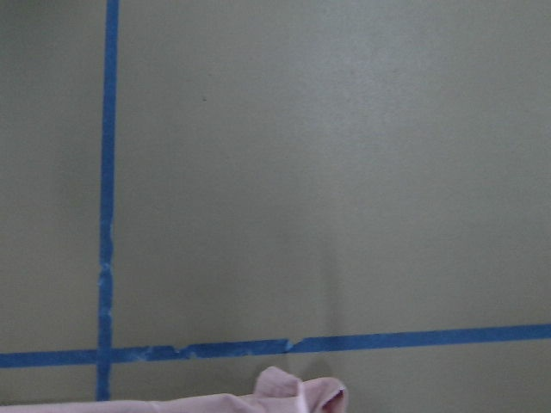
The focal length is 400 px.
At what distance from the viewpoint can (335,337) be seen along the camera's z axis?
27.5 cm

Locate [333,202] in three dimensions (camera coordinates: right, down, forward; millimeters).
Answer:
(42, -2, 293)

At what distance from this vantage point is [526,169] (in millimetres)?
298

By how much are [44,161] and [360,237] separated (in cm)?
24.2

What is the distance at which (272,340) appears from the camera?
0.27 m

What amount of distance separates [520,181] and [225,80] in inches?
9.30

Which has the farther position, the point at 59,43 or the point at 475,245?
the point at 59,43

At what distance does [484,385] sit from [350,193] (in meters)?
0.16

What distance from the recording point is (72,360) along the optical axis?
0.27 metres

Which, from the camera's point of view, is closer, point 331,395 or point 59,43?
point 331,395

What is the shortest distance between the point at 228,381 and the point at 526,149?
27.6 centimetres

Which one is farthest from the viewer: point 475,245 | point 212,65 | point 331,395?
point 212,65

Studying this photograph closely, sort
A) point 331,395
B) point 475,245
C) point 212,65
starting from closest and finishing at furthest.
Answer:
point 331,395
point 475,245
point 212,65

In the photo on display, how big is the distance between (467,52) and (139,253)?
0.975 ft

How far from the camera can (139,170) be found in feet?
0.98

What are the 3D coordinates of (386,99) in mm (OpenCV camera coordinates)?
(86, -82, 309)

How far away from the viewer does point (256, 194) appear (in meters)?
0.29

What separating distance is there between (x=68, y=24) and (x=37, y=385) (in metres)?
0.28

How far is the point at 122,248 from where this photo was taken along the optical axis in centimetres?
28.7

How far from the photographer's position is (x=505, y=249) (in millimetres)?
287

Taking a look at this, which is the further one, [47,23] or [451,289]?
[47,23]

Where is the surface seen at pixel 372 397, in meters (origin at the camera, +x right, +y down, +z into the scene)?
(0.065, 0.130, 0.269)

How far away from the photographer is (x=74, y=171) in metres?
0.30
